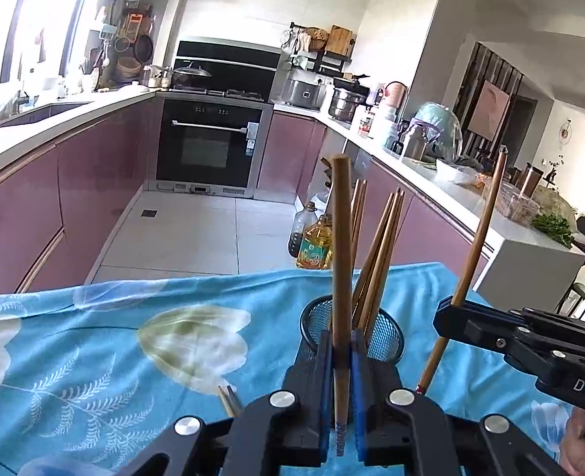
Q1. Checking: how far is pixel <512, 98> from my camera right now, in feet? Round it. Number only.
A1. 10

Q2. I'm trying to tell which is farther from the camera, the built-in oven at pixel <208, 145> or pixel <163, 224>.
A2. built-in oven at pixel <208, 145>

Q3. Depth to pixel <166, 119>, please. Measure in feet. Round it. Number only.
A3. 7

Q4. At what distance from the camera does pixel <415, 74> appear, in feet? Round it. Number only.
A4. 5

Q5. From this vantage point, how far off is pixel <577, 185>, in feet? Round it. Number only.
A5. 10

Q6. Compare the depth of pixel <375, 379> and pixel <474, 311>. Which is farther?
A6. pixel <474, 311>

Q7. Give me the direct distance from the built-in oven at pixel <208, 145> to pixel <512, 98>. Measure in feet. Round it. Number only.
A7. 12

